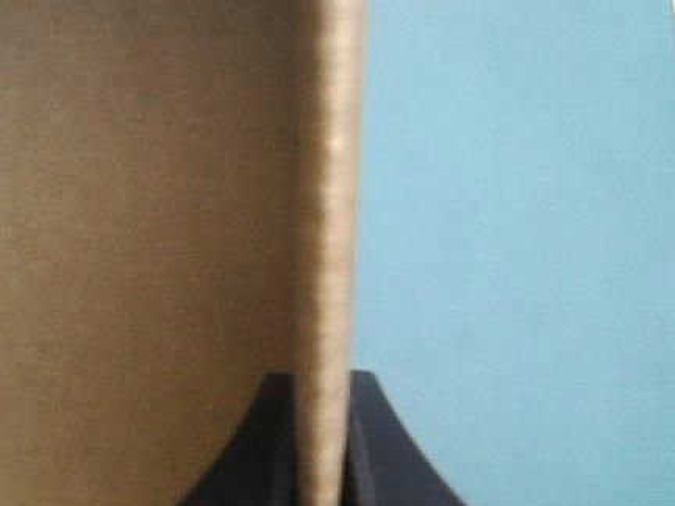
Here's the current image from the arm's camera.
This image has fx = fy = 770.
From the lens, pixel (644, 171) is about 36 cm away.
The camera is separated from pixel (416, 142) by 33 cm.
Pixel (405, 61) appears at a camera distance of 34 cm.
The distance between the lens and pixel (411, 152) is 33 cm.
